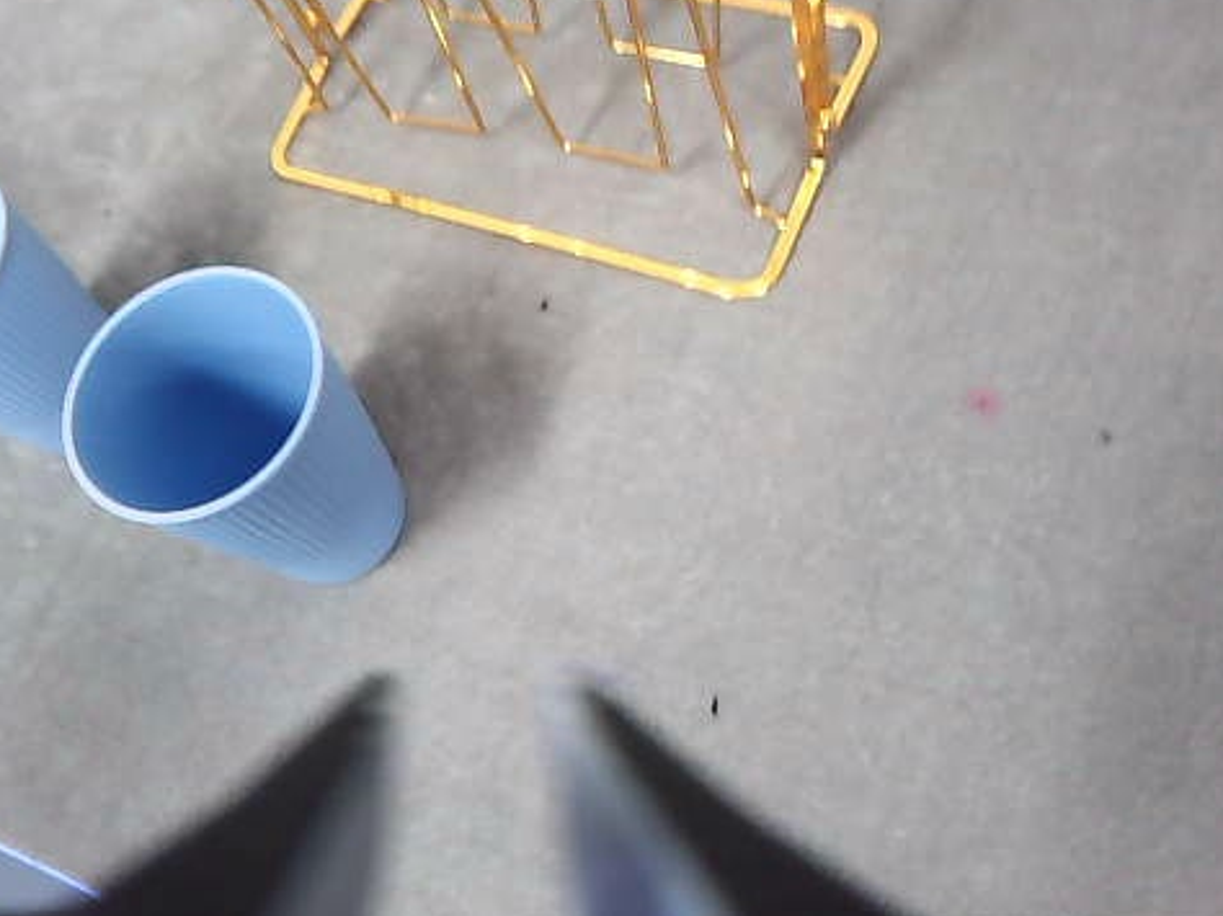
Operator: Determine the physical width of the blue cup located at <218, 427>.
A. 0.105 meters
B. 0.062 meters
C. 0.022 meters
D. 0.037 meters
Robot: A
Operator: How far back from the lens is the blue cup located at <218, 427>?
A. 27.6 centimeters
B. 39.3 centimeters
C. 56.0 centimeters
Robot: B
